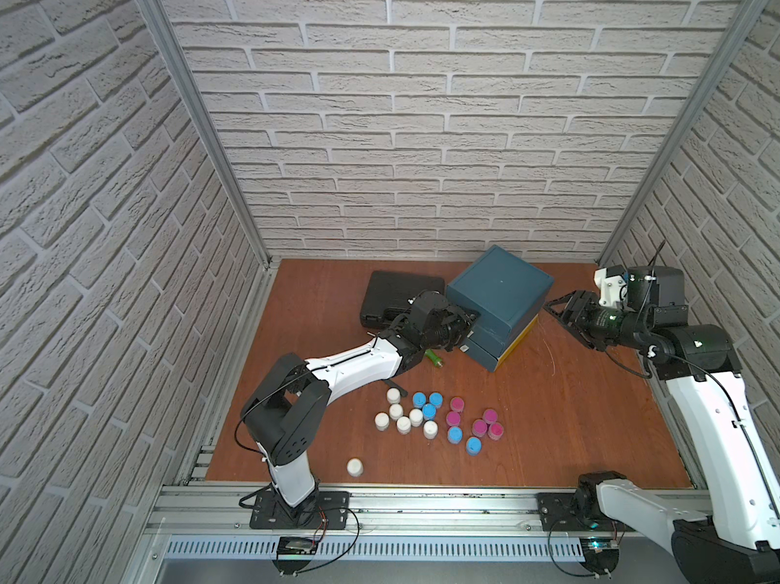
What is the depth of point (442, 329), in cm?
73.8
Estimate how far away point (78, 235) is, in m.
0.56
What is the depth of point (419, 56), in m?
0.79
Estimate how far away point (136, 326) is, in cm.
69.3
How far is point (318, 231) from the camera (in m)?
1.18
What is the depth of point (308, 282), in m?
1.17
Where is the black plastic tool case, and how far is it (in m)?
(379, 289), 1.088 m
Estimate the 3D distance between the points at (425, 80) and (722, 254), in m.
0.77
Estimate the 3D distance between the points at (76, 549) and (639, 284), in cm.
98.2
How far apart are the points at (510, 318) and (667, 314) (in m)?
0.34
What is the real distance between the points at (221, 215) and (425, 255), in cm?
64.3
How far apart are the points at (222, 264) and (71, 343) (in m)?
0.48
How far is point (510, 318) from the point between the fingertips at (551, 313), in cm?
12.4
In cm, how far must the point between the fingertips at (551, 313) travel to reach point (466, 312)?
19.8
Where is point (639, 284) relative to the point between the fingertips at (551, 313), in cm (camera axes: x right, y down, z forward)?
5.4, -5.3, -18.6
